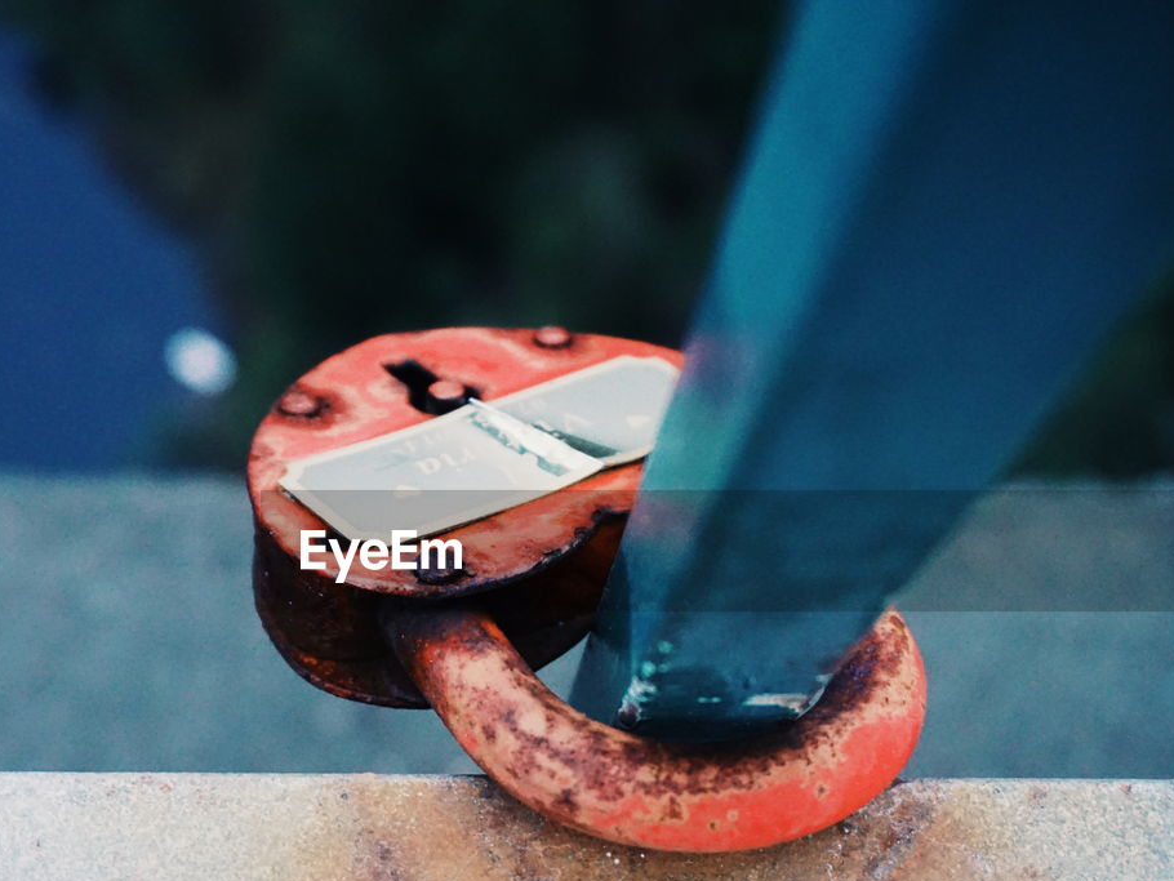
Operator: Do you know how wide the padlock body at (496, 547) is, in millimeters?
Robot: Approximately 66 millimeters.
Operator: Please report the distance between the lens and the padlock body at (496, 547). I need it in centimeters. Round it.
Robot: Approximately 22 centimeters.
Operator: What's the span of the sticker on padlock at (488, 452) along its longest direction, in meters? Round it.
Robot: Approximately 0.05 meters.
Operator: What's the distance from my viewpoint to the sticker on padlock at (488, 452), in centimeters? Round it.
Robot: Approximately 24 centimeters.
